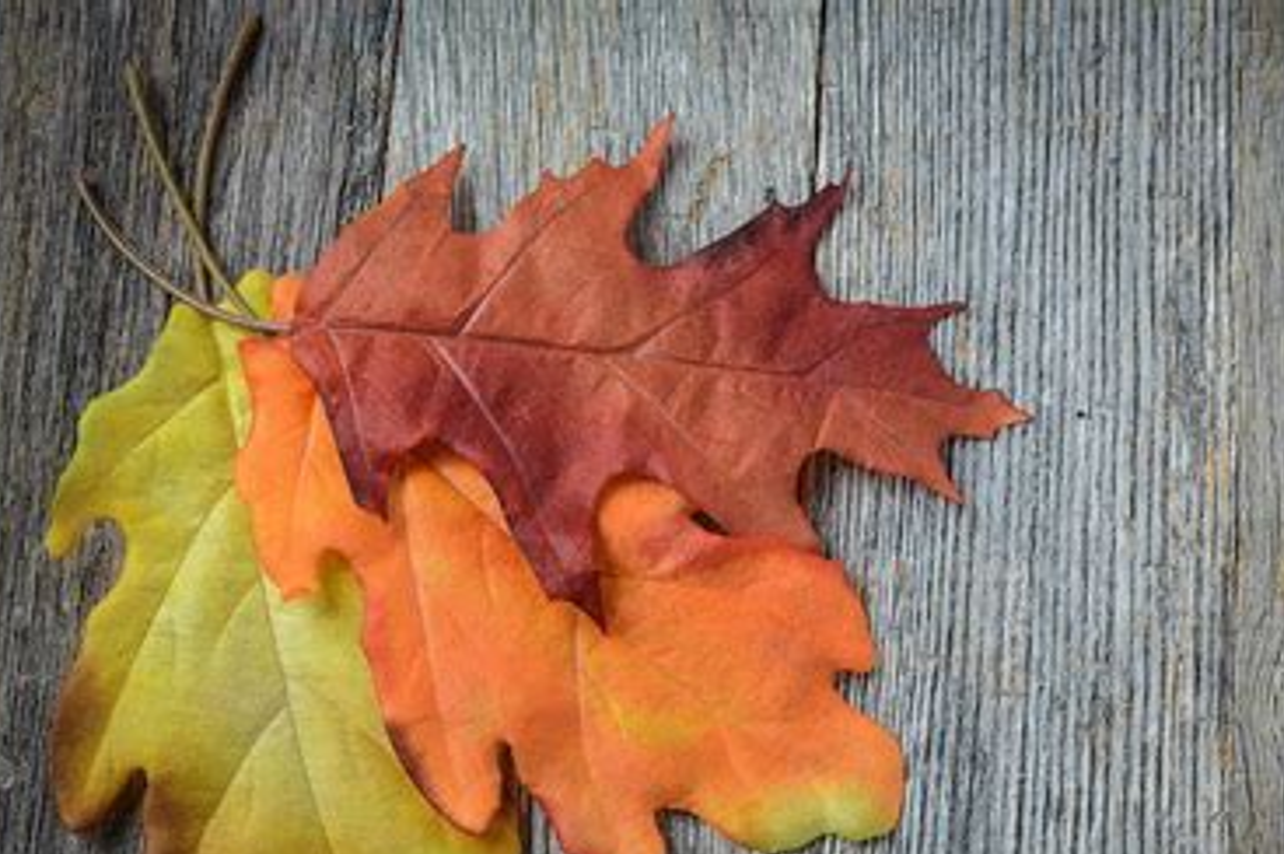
camera-to-orange oak leaf at (617, 362) distance	0.438 metres
camera-to-autumn leaf at (250, 722) distance	0.447 metres
distance between the pile of leaves at (477, 568) and the leaf stem at (218, 127)	0.104 metres
the leaf stem at (218, 127) z-depth	0.480 metres
true distance the autumn leaf at (250, 722) to the orange oak leaf at (617, 362)	0.089 metres
point (313, 299) ↔ point (540, 516) distance	0.056 metres
